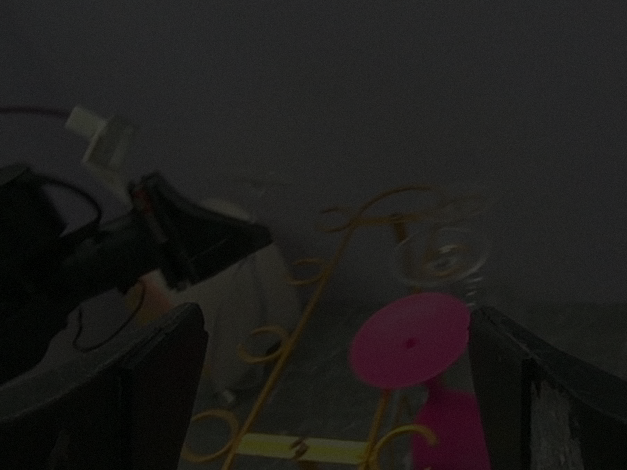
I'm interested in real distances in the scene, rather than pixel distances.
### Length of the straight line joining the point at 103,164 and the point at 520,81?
45.7 centimeters

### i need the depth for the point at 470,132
67.7 centimeters

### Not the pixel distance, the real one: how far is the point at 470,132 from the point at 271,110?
27.2 centimeters

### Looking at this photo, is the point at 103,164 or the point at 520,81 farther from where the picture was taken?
the point at 520,81

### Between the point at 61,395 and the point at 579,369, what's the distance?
8.6 centimeters

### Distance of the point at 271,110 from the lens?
76.1 centimeters

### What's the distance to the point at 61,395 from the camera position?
8.7 centimeters

